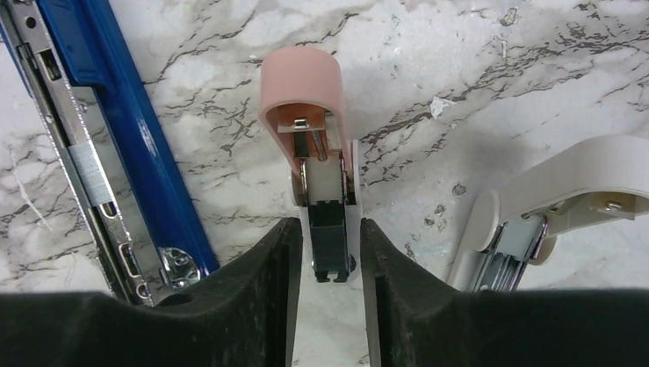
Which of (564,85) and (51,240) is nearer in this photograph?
(564,85)

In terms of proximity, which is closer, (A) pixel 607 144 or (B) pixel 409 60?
(A) pixel 607 144

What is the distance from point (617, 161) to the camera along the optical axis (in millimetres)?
91

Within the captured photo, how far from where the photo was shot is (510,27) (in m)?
0.15

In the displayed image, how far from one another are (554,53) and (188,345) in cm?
16.4

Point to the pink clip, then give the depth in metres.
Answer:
[303, 80], 0.093 metres

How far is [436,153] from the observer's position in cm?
16.1

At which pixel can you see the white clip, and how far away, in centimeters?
(575, 186), 9.8 centimeters

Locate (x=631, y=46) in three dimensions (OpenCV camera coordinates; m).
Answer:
(0.123, -0.055, 0.144)

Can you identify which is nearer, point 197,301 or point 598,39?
point 197,301

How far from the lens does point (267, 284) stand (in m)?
0.09

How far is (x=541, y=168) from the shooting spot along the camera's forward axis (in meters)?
0.12

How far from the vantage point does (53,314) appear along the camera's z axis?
0.03 m

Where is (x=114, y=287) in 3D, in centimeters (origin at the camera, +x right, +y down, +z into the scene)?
(-7.8, 3.9, 14.5)

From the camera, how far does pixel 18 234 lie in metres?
0.19

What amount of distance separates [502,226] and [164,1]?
0.16 m

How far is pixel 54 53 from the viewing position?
0.457 ft

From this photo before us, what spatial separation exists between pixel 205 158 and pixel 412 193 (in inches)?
3.68

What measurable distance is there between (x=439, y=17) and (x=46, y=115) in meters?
0.15
